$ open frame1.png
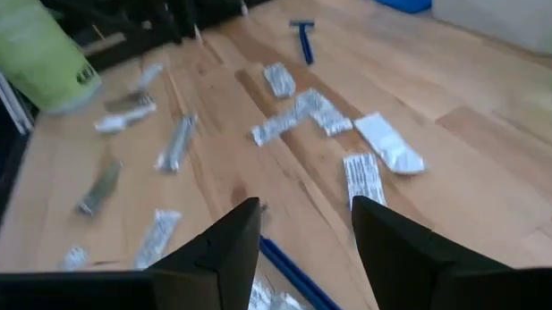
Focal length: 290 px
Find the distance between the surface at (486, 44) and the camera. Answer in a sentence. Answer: In this image, the depth of the surface at (486, 44) is roughly 33.6 cm.
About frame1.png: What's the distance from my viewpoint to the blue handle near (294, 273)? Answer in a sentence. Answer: Along the camera's viewing axis, the blue handle near (294, 273) is 20.5 cm out.
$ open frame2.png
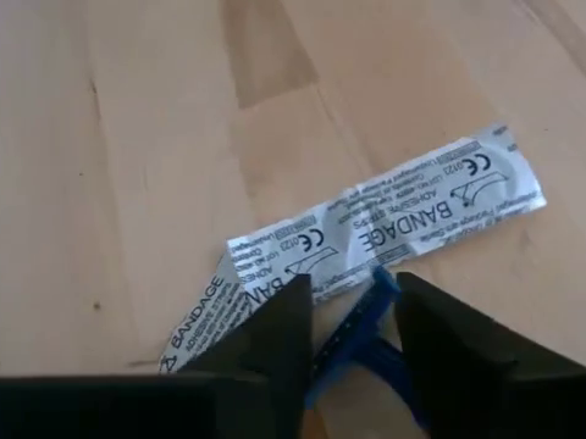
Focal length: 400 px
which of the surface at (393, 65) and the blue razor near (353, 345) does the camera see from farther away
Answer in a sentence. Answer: In this photo, of the surface at (393, 65) and the blue razor near (353, 345), the more distant one is the surface at (393, 65).
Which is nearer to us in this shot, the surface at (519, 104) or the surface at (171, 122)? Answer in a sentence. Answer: Between the surface at (519, 104) and the surface at (171, 122), the one that comes first in depth is the surface at (519, 104).
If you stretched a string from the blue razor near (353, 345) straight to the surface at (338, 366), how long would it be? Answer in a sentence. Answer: As the crow flies, the blue razor near (353, 345) to the surface at (338, 366) is 0.7 cm.
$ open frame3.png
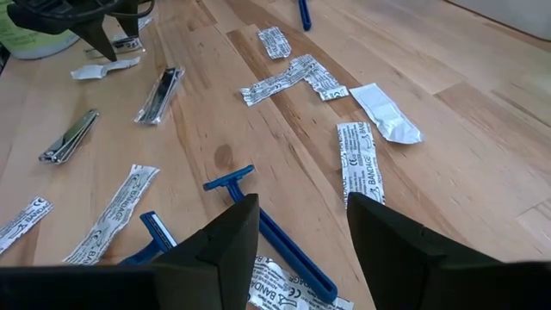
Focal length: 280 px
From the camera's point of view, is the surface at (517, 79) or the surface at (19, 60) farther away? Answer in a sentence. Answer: Of the surface at (19, 60) and the surface at (517, 79), the more remote from the camera is the surface at (19, 60).
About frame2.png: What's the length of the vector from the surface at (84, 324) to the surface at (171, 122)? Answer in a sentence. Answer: The distance from the surface at (84, 324) to the surface at (171, 122) is 7.4 cm.
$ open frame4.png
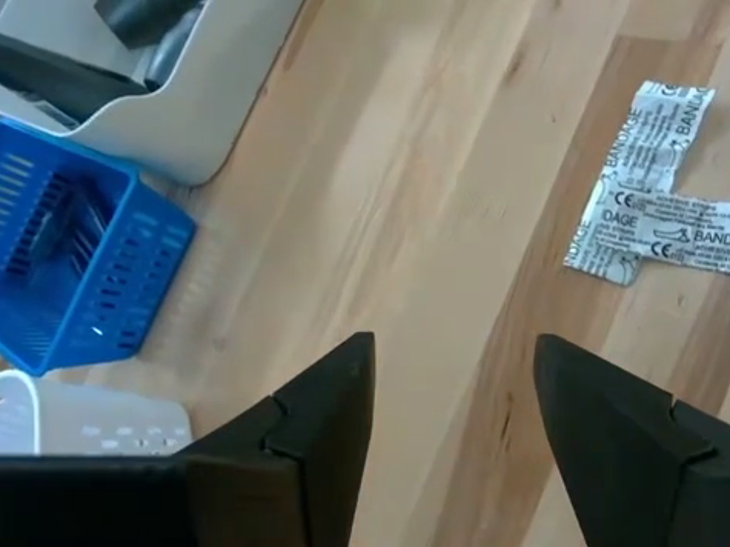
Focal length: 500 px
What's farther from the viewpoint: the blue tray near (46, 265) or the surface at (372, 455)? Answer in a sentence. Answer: Of the blue tray near (46, 265) and the surface at (372, 455), the one farther from the camera is the blue tray near (46, 265).
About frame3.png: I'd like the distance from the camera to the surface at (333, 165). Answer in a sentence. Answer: The camera is separated from the surface at (333, 165) by 22.2 cm.
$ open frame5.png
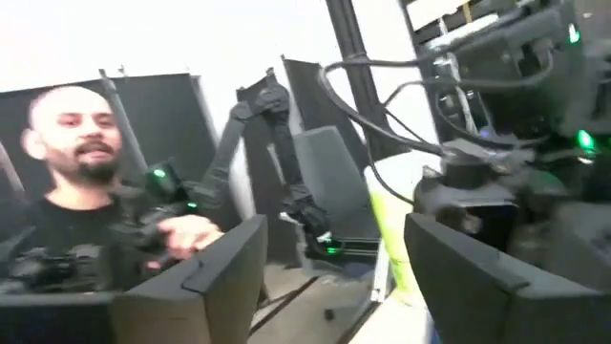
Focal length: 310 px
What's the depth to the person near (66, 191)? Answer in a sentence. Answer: Measured from the camera, the person near (66, 191) is 61.5 cm away.
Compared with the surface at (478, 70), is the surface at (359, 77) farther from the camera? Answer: Yes.
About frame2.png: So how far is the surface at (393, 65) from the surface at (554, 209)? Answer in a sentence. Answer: The Euclidean distance from the surface at (393, 65) to the surface at (554, 209) measures 7.3 cm.
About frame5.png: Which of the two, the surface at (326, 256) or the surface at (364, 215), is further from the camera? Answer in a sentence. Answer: Of the surface at (326, 256) and the surface at (364, 215), the more distant from the viewpoint is the surface at (364, 215).
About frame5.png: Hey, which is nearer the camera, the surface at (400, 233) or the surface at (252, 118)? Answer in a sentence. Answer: Looking at the surface at (400, 233) and the surface at (252, 118), what sits nearer the lens is the surface at (400, 233).
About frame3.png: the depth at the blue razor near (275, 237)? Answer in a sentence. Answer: Along the camera's viewing axis, the blue razor near (275, 237) is 18.3 cm out.
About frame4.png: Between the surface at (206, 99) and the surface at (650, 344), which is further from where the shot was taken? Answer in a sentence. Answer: Of the surface at (650, 344) and the surface at (206, 99), the camera is farther from the surface at (206, 99).
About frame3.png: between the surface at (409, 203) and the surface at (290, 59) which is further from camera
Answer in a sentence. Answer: Out of the surface at (409, 203) and the surface at (290, 59), the one further from the camera is the surface at (290, 59).
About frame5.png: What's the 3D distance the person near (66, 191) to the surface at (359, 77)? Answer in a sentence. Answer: The 3D distance between the person near (66, 191) and the surface at (359, 77) comes to 61.7 cm.
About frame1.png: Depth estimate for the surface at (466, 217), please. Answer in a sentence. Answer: From the lens, the surface at (466, 217) is about 20.6 cm away.
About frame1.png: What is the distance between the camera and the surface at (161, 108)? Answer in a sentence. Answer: The distance between the camera and the surface at (161, 108) comes out to 41.5 cm.
